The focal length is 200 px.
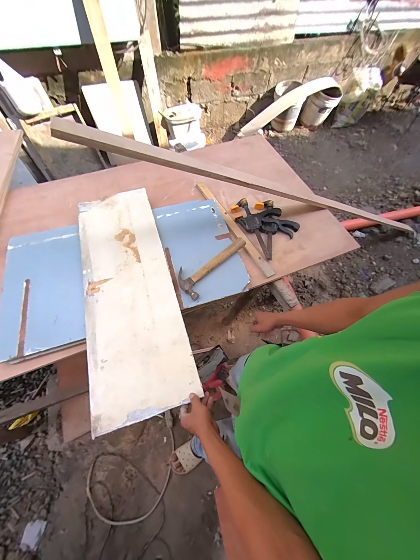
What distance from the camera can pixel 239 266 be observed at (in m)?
0.78

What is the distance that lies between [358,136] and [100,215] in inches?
99.36

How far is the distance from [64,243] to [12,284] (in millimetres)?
225

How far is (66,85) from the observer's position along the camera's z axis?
1.53 metres

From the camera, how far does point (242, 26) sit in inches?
69.01

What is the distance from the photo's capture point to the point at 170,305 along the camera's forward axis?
27.27 inches

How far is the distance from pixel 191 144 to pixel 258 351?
2.20m

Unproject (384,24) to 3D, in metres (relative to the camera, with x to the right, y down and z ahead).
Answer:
(1.261, -1.847, 1.478)

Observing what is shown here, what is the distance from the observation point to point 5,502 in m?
0.92

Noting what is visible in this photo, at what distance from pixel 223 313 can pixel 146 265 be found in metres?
0.76

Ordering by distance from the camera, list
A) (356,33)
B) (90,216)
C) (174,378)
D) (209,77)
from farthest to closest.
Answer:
(209,77), (356,33), (90,216), (174,378)

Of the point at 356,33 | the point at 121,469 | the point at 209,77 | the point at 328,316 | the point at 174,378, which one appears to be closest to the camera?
the point at 328,316

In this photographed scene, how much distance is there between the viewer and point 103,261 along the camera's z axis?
0.75 metres

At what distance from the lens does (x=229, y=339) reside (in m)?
1.30

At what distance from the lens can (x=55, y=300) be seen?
0.72 metres

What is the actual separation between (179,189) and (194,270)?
507 millimetres

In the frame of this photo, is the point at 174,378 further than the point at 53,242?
No

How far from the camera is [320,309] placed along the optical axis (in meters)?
0.46

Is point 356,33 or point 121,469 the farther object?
point 356,33

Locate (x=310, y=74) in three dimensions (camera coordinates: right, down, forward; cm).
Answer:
(92.6, -189.5, 188.6)

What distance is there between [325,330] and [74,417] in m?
1.25

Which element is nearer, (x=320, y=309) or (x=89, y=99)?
(x=320, y=309)

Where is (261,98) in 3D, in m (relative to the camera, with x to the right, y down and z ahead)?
(0.516, -1.826, 2.061)
